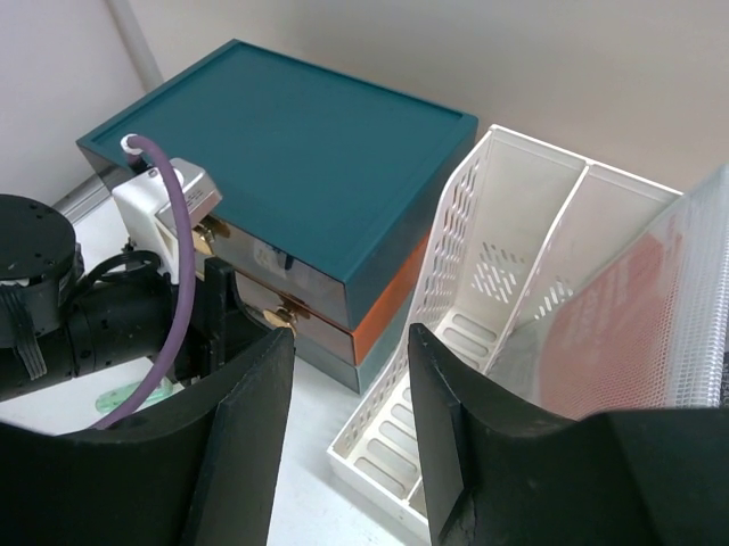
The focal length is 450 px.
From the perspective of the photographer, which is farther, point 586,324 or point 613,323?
point 586,324

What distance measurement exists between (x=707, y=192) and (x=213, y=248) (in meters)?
0.393

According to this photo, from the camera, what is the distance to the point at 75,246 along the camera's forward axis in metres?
0.219

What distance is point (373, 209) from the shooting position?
37.1 centimetres

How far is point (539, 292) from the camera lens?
1.516ft

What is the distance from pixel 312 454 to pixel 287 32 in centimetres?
51.2

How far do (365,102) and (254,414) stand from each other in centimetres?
41.3

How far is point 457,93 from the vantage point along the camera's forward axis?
49.5cm

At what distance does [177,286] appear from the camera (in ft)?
0.951

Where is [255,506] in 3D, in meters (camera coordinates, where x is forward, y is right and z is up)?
(0.099, -0.025, -0.051)

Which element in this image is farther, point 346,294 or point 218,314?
point 346,294

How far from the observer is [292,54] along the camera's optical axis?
59.1 cm

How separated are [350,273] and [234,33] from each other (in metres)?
0.479

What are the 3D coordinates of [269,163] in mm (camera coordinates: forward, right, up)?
(410, -89, 103)

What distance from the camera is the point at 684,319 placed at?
232 millimetres

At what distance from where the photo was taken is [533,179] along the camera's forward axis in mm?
373

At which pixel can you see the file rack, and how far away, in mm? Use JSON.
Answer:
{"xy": [501, 205], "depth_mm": 416}

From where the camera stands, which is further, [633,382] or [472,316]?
[472,316]
